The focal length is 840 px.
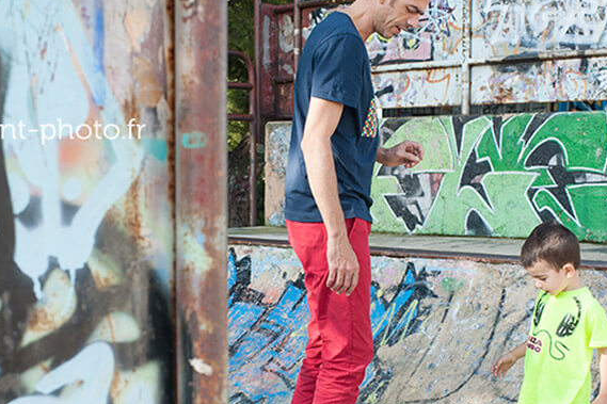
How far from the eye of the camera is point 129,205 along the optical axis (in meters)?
1.99

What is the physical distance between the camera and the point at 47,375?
1.87m

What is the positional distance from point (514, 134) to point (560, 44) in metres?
1.02

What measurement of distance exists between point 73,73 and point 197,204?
419 millimetres

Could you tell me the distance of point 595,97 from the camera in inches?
320

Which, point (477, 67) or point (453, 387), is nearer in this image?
point (453, 387)

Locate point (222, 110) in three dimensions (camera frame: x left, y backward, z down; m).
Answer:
(0.20, -2.06, -0.22)

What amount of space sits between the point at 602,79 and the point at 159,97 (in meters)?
6.92

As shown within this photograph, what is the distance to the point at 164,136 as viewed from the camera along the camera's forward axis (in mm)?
2041

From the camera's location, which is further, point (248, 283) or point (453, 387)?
point (248, 283)

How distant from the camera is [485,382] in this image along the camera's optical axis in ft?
15.1

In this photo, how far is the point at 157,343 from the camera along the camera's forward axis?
6.64ft

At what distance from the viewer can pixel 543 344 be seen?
336cm

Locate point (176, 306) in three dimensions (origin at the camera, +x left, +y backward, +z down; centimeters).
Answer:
(31, -204, 26)

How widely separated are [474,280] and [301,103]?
2458 mm

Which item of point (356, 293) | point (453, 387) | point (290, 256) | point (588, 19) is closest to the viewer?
point (356, 293)

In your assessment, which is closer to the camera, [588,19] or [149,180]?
[149,180]

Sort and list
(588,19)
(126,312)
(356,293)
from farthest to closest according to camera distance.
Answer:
1. (588,19)
2. (356,293)
3. (126,312)

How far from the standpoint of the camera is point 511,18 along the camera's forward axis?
864 centimetres

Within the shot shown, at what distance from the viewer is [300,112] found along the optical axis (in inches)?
132

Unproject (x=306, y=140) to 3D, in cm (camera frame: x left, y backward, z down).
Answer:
(-1, -310, -23)

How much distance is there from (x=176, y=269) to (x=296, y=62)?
8622 millimetres

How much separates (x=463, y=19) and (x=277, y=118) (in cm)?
286
